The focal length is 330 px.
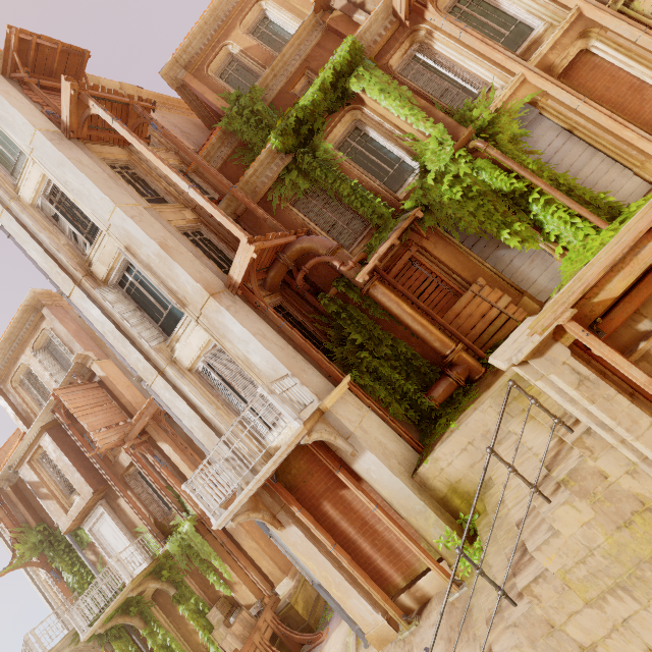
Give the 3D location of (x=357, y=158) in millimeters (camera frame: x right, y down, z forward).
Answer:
(1005, -5418, 10539)

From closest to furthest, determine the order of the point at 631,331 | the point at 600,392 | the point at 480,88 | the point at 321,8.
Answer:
the point at 600,392, the point at 631,331, the point at 480,88, the point at 321,8

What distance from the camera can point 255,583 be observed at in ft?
41.7

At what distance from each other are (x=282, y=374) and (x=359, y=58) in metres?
9.55

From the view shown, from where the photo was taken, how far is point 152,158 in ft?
29.5

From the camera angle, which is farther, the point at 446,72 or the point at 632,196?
the point at 446,72

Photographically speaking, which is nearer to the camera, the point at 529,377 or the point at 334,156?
the point at 529,377

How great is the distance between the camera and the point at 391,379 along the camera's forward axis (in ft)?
27.8

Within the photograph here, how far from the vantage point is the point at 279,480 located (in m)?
8.23

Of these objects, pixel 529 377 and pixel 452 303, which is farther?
pixel 452 303

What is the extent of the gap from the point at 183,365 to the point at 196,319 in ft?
4.56

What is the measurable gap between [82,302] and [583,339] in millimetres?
11744

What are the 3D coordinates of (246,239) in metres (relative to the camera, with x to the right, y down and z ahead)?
(-1.91, -2.05, 7.77)

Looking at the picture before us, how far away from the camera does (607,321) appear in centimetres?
411

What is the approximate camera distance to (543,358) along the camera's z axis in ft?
13.1

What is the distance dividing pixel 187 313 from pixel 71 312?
11.7 meters

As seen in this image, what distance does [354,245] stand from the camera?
10.2 m

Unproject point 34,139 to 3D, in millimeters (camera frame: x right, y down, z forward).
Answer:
(-8687, -5564, 9703)

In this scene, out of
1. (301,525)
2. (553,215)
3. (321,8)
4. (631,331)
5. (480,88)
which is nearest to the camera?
(631,331)

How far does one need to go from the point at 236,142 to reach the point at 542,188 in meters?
11.3

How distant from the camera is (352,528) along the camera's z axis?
7703 millimetres

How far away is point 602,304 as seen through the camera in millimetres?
3824

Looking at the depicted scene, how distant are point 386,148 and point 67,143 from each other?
9.79m
